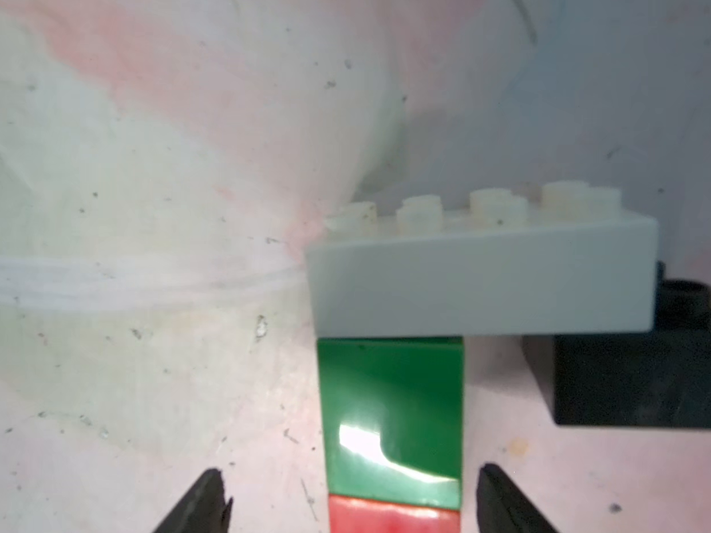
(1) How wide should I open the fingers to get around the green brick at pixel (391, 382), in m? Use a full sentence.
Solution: To fit around the green brick at pixel (391, 382), the fingers should spread 0.030 meters.
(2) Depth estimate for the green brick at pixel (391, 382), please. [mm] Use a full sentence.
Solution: The green brick at pixel (391, 382) lies at roughly 82 millimeters from the camera.
